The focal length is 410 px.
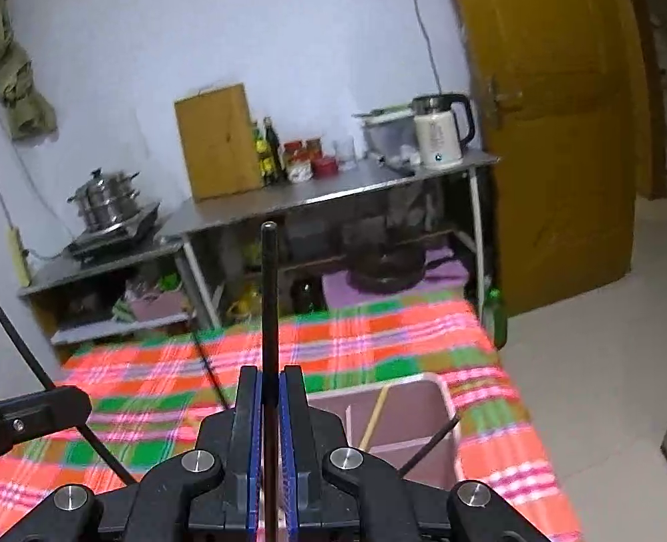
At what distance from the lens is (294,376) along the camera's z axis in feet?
0.364

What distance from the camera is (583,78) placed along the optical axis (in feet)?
4.248

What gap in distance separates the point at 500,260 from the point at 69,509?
5.449 feet

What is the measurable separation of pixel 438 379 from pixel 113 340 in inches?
59.66

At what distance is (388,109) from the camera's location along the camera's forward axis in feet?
4.796

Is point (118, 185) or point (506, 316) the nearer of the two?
point (118, 185)

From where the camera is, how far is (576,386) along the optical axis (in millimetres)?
1252

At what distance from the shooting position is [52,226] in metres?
1.513

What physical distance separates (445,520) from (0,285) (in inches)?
64.40

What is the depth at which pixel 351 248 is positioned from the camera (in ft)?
5.445

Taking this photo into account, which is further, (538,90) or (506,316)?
(506,316)

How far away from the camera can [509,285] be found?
1.599 meters

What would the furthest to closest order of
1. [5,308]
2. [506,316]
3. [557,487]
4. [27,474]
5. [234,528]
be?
[506,316] > [5,308] > [27,474] > [557,487] > [234,528]

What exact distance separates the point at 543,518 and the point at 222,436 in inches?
13.10

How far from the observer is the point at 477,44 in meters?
1.220

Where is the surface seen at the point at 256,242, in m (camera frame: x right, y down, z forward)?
(-0.312, -0.117, 1.647)

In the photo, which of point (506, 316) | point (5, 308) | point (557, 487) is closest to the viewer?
point (557, 487)

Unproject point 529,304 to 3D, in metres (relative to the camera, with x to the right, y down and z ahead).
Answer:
(0.864, 0.140, 1.658)

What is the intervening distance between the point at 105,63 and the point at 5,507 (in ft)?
5.556

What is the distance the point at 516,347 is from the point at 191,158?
152.3cm

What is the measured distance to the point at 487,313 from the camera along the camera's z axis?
59.24 inches

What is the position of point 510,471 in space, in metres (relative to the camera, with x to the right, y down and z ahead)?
(0.174, 0.184, 0.330)
